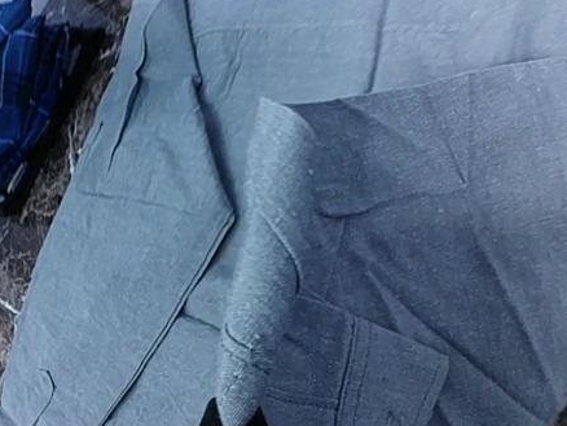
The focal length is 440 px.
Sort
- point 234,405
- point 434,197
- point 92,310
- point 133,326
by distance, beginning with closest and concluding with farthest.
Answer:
point 234,405, point 434,197, point 133,326, point 92,310

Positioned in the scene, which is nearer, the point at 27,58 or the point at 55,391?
the point at 55,391

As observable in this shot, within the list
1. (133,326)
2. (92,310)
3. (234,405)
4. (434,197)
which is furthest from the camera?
(92,310)

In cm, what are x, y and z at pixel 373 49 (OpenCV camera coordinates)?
(5.8, -10.0, 26.0)

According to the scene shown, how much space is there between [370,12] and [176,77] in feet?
0.52

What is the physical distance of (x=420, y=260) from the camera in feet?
0.65

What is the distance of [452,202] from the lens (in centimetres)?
19.8

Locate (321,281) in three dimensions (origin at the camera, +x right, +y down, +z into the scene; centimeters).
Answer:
(1.8, 3.2, 20.8)

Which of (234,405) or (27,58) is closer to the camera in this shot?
(234,405)

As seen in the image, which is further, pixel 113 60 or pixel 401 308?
pixel 113 60

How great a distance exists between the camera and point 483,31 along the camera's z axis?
228 millimetres

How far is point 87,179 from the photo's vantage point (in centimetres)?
35.1

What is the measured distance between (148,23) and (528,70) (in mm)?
307

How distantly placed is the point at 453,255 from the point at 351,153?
0.07 metres

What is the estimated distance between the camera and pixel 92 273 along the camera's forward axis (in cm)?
31.0

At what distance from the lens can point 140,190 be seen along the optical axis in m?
0.31

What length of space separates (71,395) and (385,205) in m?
0.25

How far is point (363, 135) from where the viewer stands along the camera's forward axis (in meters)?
0.23

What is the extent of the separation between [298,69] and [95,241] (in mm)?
199

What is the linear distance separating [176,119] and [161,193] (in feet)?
0.19

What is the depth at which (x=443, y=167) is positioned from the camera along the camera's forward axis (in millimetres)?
205

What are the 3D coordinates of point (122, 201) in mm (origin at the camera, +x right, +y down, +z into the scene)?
(-123, -8, 323)

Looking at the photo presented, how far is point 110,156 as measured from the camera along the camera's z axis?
343 millimetres
